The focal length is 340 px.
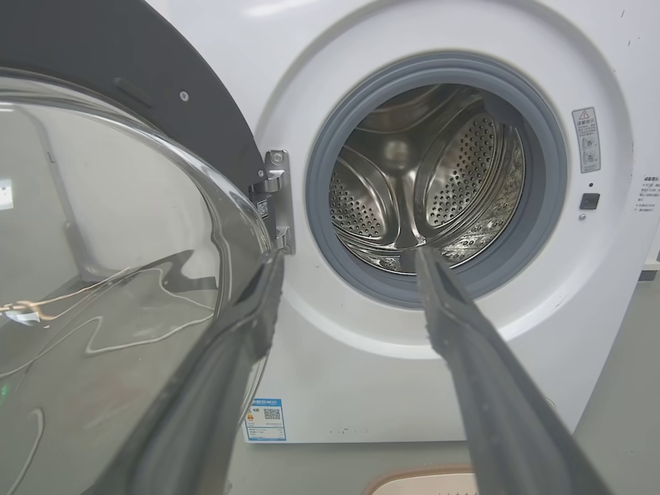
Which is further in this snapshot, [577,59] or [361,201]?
[361,201]

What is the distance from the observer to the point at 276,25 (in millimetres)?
337

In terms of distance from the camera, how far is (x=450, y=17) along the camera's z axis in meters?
0.334

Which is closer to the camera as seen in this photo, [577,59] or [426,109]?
[577,59]

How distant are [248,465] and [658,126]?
31.77 inches

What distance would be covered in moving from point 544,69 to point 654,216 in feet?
0.821

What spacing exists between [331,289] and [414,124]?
450mm

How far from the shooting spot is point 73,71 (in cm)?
20.5

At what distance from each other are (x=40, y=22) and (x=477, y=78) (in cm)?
37.5

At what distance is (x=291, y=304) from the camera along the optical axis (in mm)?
489

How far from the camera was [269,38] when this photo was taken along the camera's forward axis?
342 millimetres

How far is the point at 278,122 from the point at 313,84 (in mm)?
60

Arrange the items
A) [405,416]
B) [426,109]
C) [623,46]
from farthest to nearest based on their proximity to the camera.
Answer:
[426,109], [405,416], [623,46]

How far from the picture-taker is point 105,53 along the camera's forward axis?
217mm

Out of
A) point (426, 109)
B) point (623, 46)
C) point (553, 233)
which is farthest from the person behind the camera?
point (426, 109)

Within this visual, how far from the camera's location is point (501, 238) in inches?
19.10

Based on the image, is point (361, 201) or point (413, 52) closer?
point (413, 52)

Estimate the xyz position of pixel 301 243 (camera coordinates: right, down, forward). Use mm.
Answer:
(-38, -5, 463)

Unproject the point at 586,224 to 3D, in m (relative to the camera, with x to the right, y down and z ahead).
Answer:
(0.349, -0.031, 0.428)

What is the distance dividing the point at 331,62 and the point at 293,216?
0.188 meters

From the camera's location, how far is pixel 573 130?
378mm

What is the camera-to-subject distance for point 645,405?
25.78 inches

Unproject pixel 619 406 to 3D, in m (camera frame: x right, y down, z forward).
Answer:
(0.617, 0.343, 0.660)
